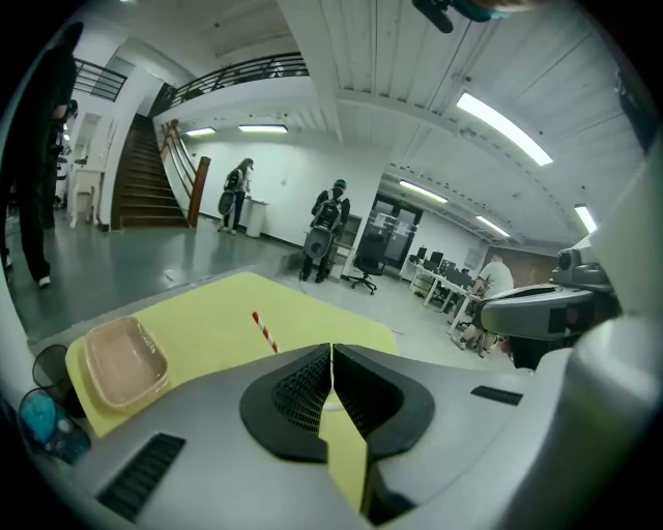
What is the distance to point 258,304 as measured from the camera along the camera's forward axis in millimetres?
454

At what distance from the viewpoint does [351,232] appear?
9.849 ft

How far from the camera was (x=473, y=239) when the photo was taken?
13.886 feet

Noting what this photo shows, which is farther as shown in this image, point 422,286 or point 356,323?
point 422,286

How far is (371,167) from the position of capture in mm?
2809

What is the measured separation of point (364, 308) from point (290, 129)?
4.010 meters

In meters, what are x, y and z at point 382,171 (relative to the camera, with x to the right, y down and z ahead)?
(1.054, -1.909, 2.804)

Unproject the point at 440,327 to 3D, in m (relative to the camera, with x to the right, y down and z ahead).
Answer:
(1.977, 1.120, 2.368)

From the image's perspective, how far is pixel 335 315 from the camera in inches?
21.16

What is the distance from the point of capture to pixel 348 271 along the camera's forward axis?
3180 mm

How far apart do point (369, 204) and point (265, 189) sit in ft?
7.542

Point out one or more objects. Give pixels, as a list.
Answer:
- straw (266,332)
- tray (124,360)

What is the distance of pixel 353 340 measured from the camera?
0.440 meters

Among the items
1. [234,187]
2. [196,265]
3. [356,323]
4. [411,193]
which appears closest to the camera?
[356,323]

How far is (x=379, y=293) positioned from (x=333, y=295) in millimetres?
1202

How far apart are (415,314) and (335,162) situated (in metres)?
3.397

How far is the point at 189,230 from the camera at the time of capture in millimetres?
2102

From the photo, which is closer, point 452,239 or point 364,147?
point 364,147
